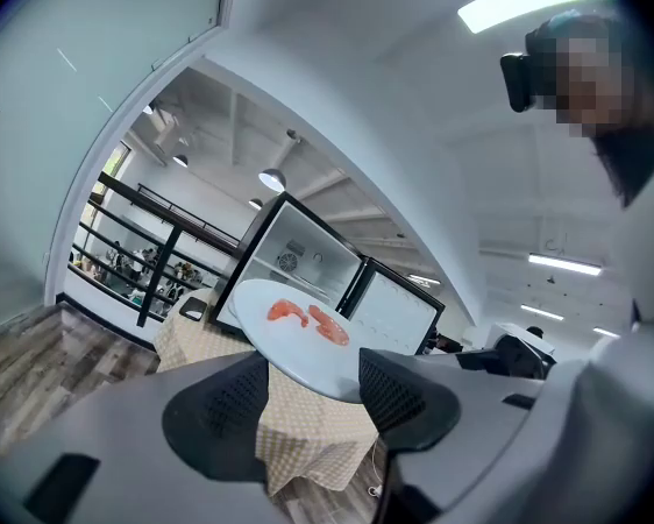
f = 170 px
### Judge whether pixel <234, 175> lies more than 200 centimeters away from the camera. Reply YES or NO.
YES

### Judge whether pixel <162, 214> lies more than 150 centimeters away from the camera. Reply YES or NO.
NO

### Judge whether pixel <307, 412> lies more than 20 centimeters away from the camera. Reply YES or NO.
YES

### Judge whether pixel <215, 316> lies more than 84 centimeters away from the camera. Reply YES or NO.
NO

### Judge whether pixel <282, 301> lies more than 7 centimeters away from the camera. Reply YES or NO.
YES

